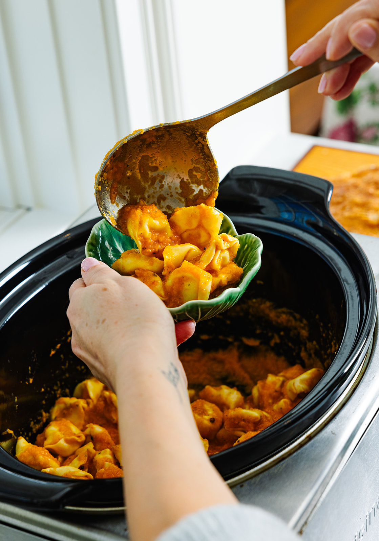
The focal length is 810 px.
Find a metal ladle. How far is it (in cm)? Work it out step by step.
Location: (179, 155)
Edges: (99, 204), (355, 48)
Size in the image = sqrt((355 - 99)^2 + (204 - 48)^2) = 300 px
Physical size ≈ 23.1 cm
Depth = focal length * physical size / size in the image = 810 * 23.1 / 300 = 62.4 cm
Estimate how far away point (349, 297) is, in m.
0.621
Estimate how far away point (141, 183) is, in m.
0.633
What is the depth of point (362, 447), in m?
0.582
